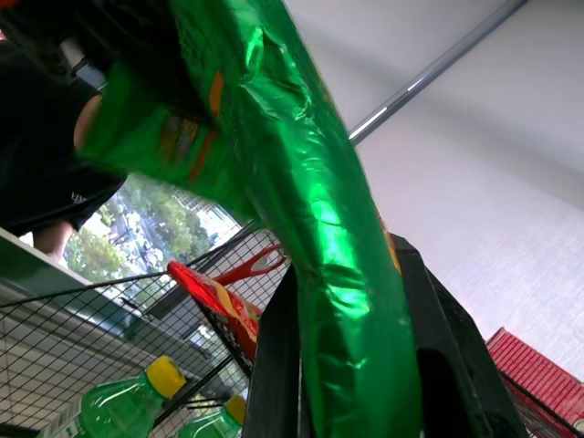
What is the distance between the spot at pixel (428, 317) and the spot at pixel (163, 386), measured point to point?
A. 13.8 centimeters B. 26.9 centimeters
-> B
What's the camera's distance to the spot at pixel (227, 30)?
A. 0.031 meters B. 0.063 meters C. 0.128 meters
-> B
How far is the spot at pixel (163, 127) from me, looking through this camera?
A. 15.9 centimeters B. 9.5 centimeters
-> A
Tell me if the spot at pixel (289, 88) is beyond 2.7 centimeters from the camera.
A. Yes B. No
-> A
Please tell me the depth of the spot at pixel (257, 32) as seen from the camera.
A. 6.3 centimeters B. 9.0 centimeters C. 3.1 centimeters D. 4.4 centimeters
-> A
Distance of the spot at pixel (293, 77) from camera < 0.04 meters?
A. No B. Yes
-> A
